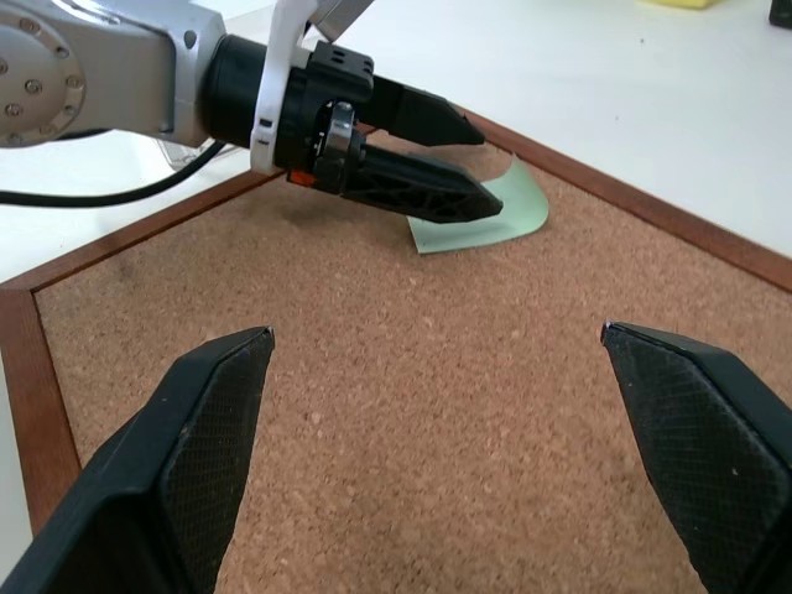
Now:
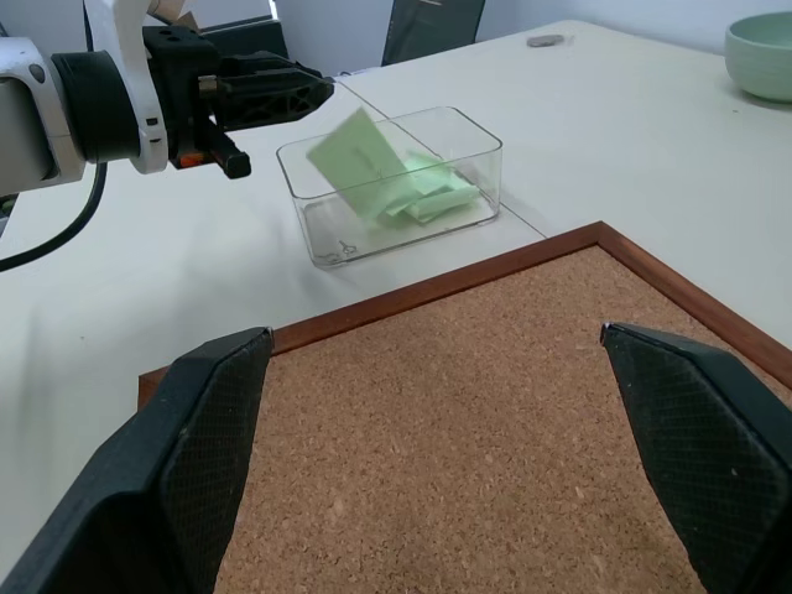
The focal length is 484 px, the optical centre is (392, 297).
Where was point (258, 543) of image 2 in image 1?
[139, 382]
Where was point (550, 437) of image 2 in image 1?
[387, 250]
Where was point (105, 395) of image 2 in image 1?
out of view
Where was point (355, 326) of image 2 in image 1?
[209, 206]
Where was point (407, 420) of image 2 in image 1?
[265, 264]
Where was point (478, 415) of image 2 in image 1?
[326, 248]
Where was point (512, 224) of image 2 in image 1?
hidden
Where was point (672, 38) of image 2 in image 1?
out of view
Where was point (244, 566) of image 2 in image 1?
[128, 400]
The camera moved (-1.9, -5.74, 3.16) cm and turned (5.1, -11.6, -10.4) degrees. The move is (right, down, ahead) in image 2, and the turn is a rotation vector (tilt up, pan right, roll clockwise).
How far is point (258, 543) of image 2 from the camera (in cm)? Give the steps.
In image 1: (139, 382)
Lens distortion: small
Corrected for the turn = (139, 382) rotated by (-5.1, 11.6, 10.4) degrees = (236, 382)
Parallax in y = 382 - 543 = -161 px
Pixels from centre = 382 - 297 = 85 px
Depth = (focal length × move down - pixels from centre × move ahead) / parallax = (484 × (-5.74) - 85 × 3.16) / (-161) = (-2778.16 - 268.6) / (-161) = -3046.76 / (-161) = 18.9 cm
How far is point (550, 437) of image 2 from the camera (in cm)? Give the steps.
In image 1: (387, 250)
Lens distortion: small
Corrected for the turn = (387, 250) rotated by (-5.1, 11.6, 10.4) degrees = (490, 302)
Parallax in y = 302 - 437 = -135 px
Pixels from centre = 302 - 297 = 5 px
Depth = (focal length × move down - pixels from centre × move ahead) / parallax = (484 × (-5.74) - 5 × 3.16) / (-135) = (-2778.16 - 15.8) / (-135) = -2793.96 / (-135) = 20.7 cm
